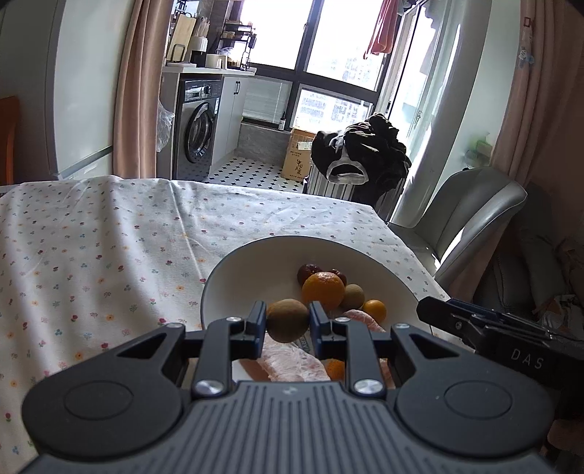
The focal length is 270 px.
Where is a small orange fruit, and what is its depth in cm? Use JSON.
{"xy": [323, 287], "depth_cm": 24.3}
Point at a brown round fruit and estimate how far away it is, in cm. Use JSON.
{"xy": [287, 323], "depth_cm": 13.3}
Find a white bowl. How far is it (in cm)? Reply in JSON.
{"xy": [258, 270], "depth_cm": 26.1}
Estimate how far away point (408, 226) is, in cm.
124.1
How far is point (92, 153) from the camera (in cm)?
80.5
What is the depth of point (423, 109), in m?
1.220
